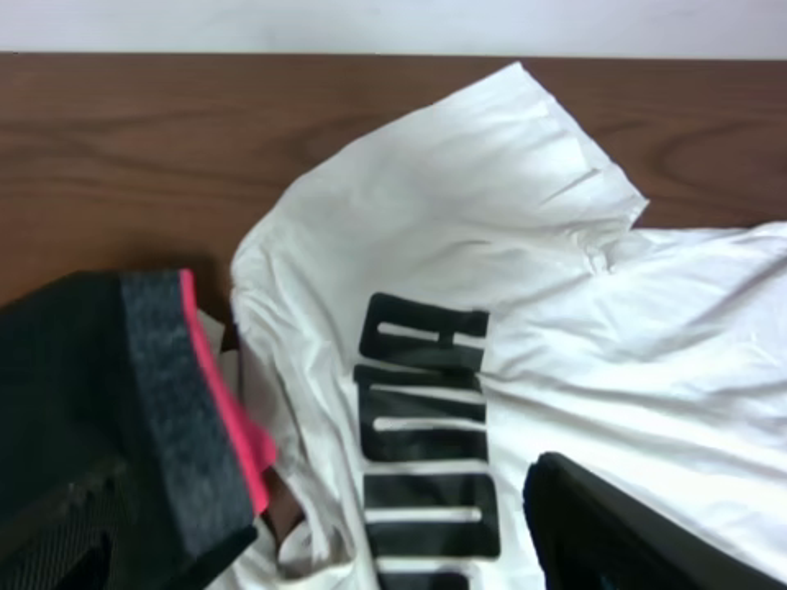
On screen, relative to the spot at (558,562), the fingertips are higher.
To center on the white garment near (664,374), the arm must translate right.
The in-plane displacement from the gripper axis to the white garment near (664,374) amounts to 8.8 inches right and 5.2 inches down.
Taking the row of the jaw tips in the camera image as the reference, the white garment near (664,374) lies above it.
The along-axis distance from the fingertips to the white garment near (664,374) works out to 8.9 inches.
